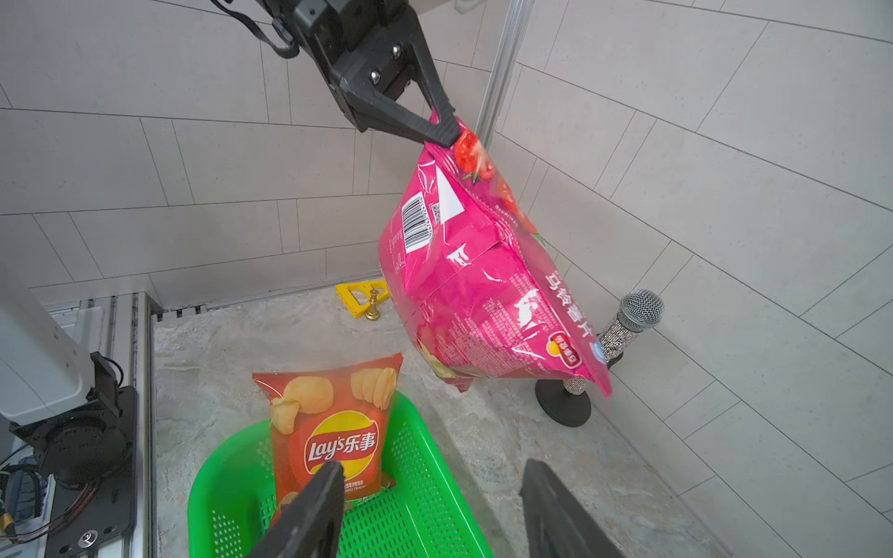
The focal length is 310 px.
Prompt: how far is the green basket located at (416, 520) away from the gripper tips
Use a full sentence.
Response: The green basket located at (416, 520) lies roughly 40.6 cm from the fingertips.

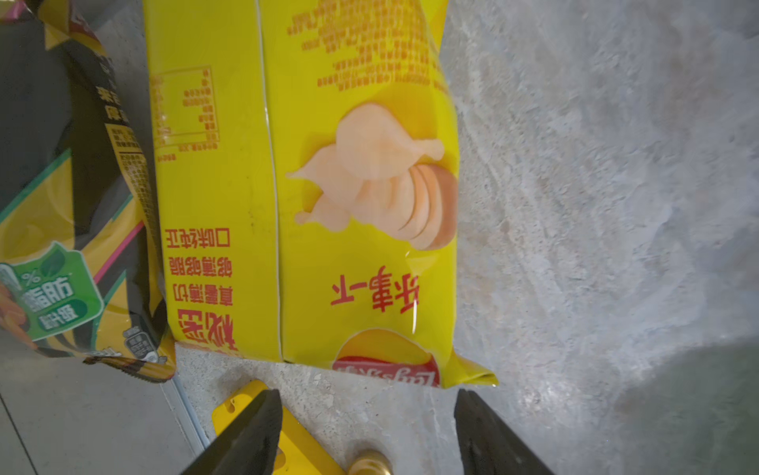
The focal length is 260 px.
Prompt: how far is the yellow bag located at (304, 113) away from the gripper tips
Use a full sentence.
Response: The yellow bag located at (304, 113) lies roughly 9.6 cm from the fingertips.

